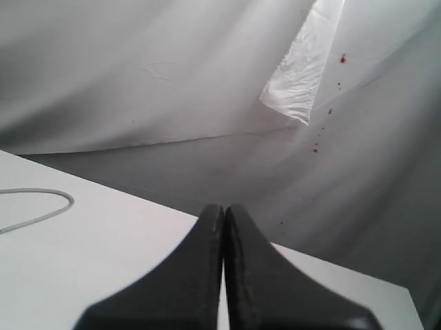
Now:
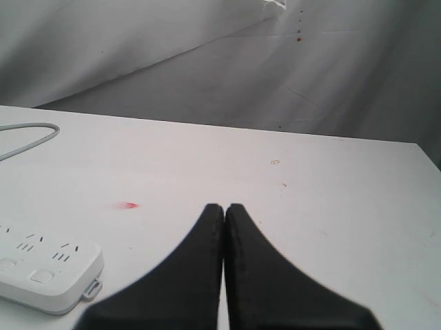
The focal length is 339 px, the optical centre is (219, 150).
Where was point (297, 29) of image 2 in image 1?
[315, 141]
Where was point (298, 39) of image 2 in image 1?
[314, 150]
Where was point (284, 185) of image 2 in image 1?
hidden
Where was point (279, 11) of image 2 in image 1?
[302, 124]
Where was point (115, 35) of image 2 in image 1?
[147, 110]
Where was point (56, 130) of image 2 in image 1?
[70, 203]
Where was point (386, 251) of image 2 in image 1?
out of view
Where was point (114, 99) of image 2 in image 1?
[131, 163]
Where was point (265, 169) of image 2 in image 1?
hidden
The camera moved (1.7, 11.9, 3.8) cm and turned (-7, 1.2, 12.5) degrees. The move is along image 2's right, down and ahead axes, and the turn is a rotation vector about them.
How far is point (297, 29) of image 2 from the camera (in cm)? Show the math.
Same point in image 1: (315, 141)
Lens distortion: small
With the camera's turn undone = (315, 141) rotated by (7, -1.2, -12.5) degrees = (300, 80)
Parallax in y = 80 - 29 = 51 px
Pixels from centre = 80 - 150 = -70 px
Depth = (focal length * move down - pixels from centre * move ahead) / parallax = (339 * 11.9 - (-70) * 3.8) / 51 = (4034.1 - (-266)) / 51 = 4300.1 / 51 = 84.3 cm
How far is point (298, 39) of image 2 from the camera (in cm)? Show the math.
Same point in image 1: (314, 150)
Lens distortion: small
With the camera's turn undone = (314, 150) rotated by (7, -1.2, -12.5) degrees = (301, 89)
Parallax in y = 89 - 39 = 50 px
Pixels from centre = 89 - 150 = -61 px
Depth = (focal length * move down - pixels from centre * move ahead) / parallax = (339 * 11.9 - (-61) * 3.8) / 50 = (4034.1 - (-231.8)) / 50 = 4265.9 / 50 = 85.3 cm
